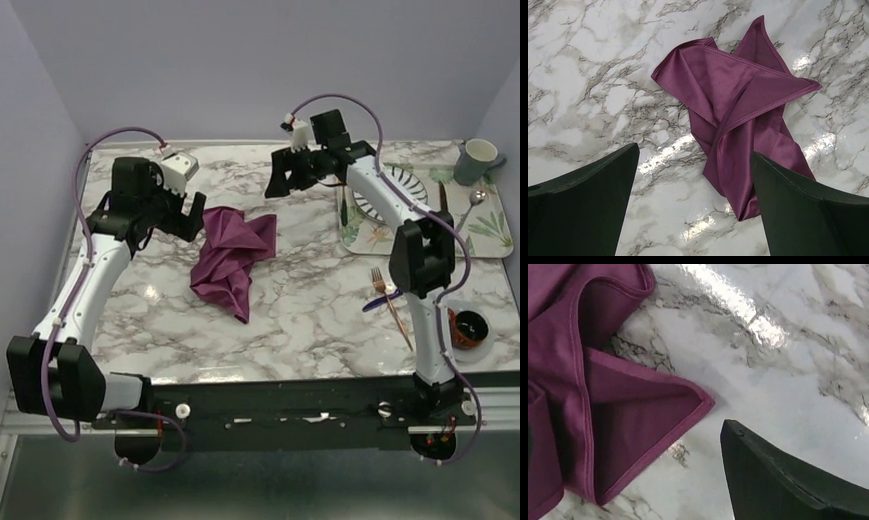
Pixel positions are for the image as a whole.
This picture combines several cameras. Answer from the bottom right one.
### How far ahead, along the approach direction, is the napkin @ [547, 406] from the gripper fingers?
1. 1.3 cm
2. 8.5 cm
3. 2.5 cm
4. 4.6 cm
2

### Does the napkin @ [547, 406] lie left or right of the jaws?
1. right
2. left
2

